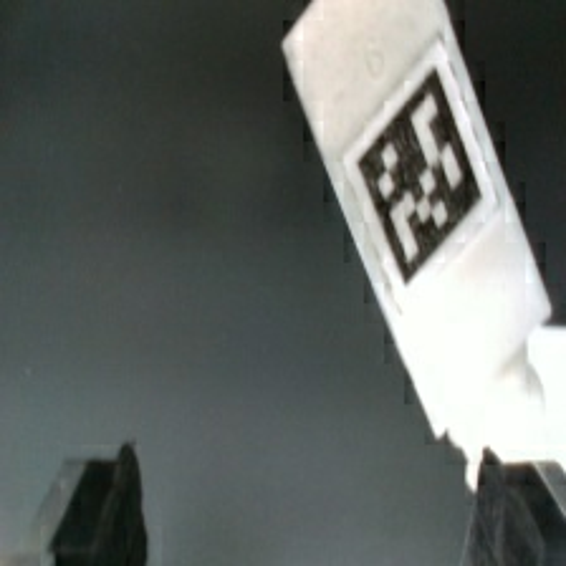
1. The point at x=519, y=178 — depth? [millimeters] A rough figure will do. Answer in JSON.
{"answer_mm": 117}
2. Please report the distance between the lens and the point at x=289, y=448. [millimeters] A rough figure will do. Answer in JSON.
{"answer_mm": 129}
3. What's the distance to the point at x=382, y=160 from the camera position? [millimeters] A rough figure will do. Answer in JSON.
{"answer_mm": 89}
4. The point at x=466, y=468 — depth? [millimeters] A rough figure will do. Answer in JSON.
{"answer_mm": 127}
